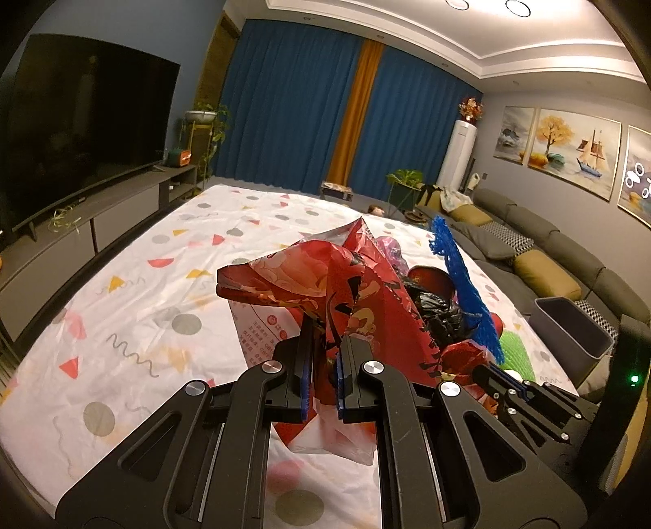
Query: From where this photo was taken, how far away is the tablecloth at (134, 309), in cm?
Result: 20.4 centimeters
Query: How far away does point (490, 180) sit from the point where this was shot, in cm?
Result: 261.3 centimeters
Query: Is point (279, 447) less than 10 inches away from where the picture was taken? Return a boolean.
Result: True
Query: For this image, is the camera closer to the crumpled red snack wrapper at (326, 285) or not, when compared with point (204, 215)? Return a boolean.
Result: True
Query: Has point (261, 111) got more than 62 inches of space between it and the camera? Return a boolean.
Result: True
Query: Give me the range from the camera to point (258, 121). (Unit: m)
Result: 2.816 meters
